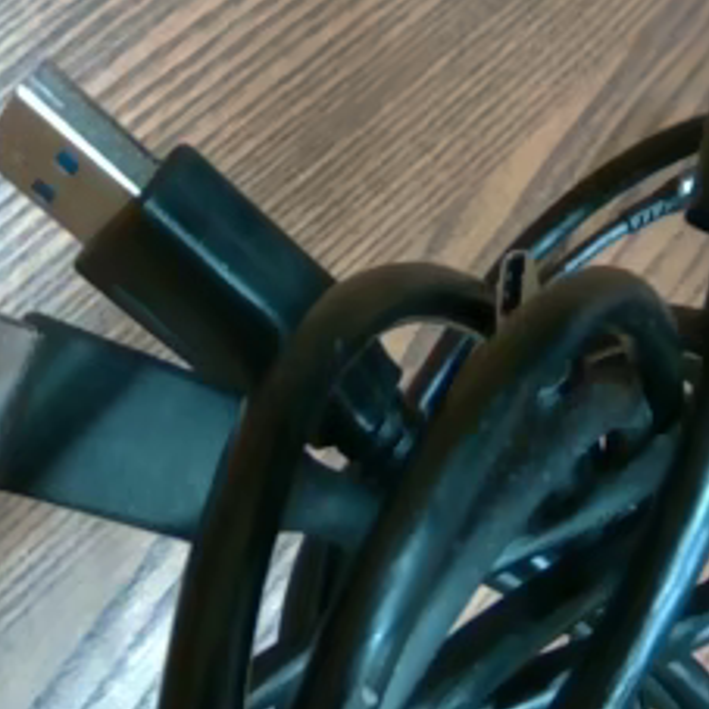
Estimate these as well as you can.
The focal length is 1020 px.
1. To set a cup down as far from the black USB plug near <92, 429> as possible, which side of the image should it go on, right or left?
Right
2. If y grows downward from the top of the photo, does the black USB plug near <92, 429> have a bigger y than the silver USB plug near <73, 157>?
Yes
